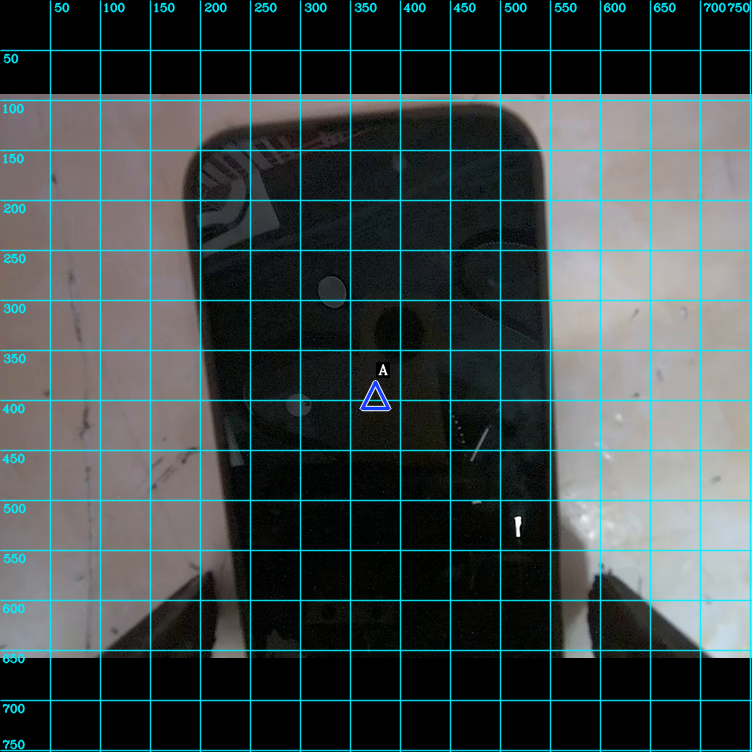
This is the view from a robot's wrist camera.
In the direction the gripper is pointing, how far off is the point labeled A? Around 0.020 metres
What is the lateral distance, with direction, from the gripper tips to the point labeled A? Left by 0.005 metres
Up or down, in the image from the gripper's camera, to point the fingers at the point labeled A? Up
